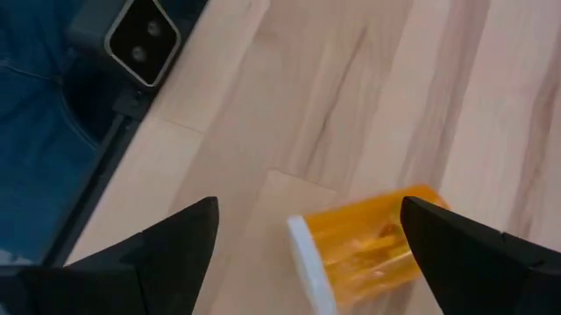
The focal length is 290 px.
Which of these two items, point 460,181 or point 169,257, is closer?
point 169,257

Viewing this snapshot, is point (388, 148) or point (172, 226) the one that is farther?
point (388, 148)

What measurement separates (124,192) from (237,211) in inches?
2.86

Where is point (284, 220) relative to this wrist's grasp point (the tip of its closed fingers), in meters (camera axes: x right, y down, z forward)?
(-0.009, 0.016, 0.051)

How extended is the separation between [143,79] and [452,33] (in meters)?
0.197

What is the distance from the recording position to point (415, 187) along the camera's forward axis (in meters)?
0.155

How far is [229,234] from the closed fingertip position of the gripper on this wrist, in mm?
70

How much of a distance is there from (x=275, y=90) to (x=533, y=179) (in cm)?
15.4

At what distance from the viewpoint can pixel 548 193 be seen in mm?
151

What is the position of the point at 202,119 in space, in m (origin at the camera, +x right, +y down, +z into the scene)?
(-0.051, -0.025, 0.182)

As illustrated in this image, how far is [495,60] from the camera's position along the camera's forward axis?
0.173 m

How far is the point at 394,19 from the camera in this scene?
0.617 feet

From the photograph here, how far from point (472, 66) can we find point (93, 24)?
0.217m

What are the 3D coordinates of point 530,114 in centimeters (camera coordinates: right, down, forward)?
(14.4, -2.6, 16.3)

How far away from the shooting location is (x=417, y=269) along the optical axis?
0.465 ft

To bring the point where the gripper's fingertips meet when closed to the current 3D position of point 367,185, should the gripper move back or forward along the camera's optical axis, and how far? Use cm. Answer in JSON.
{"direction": "forward", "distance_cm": 5.2}

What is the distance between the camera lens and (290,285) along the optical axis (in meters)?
0.151

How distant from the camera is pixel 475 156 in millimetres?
160

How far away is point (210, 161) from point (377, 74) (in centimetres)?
11.7

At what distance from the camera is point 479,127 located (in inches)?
6.44

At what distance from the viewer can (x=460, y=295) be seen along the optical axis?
7.6 centimetres

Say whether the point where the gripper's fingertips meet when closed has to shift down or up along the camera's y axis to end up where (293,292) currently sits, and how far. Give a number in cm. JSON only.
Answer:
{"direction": "down", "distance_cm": 5.2}

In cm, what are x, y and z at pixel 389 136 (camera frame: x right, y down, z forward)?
(6.4, -1.3, 16.7)

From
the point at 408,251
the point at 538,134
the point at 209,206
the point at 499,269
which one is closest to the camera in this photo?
the point at 499,269

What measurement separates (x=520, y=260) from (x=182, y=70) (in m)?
0.196

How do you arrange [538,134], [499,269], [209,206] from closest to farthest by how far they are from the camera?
[499,269] < [209,206] < [538,134]
